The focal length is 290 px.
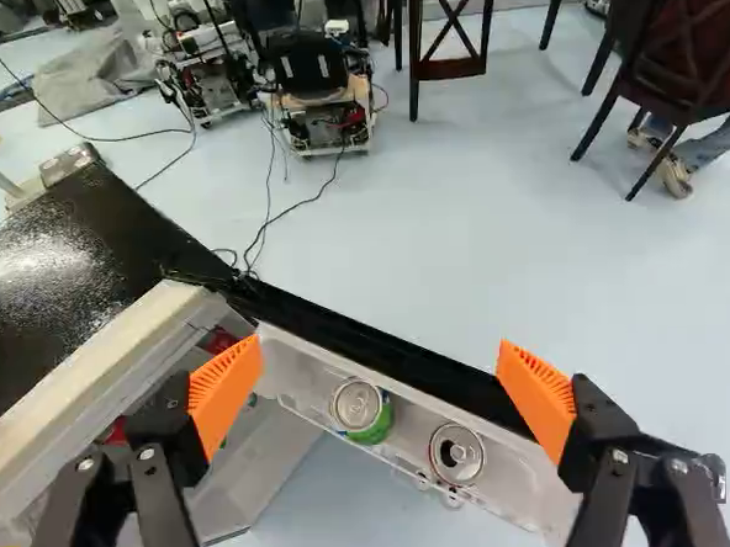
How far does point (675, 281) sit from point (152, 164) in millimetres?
2849

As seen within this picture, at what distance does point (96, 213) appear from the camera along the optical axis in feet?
1.43

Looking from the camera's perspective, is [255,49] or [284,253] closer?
[284,253]

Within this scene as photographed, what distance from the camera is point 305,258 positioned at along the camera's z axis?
139.9cm

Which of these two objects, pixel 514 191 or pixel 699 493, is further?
pixel 514 191

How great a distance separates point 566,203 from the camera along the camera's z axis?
4.415 ft

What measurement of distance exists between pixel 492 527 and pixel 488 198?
1286 millimetres

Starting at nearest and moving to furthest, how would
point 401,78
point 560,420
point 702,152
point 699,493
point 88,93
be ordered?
point 699,493, point 560,420, point 702,152, point 401,78, point 88,93

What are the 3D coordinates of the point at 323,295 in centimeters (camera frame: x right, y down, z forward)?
(-17.4, 9.4, 127.3)

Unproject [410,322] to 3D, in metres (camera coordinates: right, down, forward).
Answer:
(0.178, 0.192, 1.142)

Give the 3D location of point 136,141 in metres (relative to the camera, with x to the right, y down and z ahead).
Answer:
(-1.606, -0.932, 2.170)

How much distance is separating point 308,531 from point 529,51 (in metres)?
3.14

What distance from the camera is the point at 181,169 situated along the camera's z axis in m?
1.94

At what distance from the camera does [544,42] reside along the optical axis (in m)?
2.15

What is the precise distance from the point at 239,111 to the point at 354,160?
3.645 feet

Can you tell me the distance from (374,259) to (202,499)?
97.2cm

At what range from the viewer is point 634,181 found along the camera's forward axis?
134.5 cm

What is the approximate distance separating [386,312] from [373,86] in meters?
1.82

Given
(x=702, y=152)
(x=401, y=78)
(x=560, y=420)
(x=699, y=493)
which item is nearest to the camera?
(x=699, y=493)

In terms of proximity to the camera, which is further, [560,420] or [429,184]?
[429,184]

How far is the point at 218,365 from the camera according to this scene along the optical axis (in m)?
0.15

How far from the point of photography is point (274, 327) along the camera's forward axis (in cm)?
33.4

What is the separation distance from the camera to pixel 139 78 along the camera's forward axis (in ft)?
8.18
